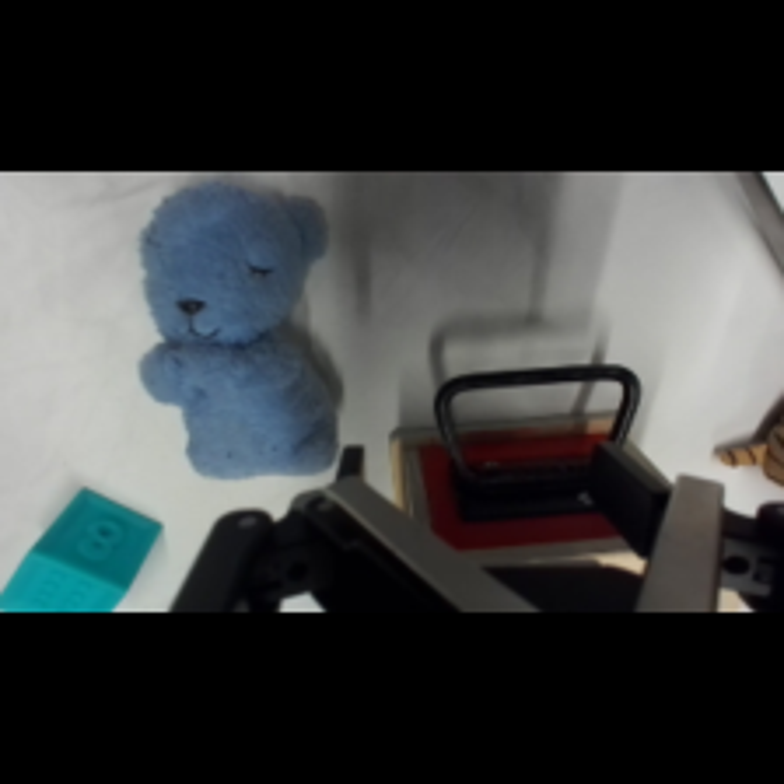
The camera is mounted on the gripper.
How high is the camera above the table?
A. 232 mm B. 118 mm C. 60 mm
A
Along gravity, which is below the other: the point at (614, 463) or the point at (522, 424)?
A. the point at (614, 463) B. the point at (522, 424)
B
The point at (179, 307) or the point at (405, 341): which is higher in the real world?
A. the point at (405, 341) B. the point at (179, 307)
B
